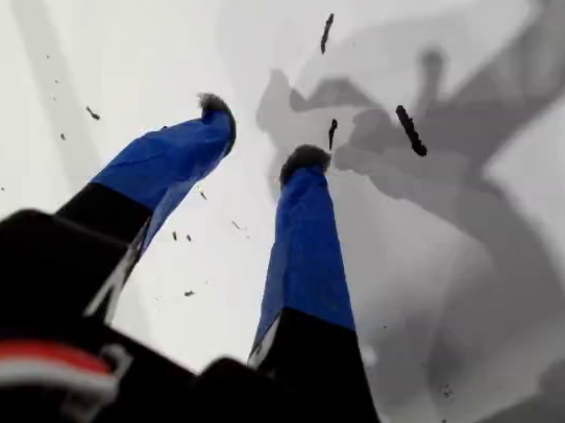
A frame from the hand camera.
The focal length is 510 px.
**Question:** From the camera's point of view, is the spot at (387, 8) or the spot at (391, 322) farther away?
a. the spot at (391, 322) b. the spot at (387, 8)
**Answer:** a

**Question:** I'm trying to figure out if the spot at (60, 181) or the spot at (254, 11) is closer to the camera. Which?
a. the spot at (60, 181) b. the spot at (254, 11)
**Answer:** b

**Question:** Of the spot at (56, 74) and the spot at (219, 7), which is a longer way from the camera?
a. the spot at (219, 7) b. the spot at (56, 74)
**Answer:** b

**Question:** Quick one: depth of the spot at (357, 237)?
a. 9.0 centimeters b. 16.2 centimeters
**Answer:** b

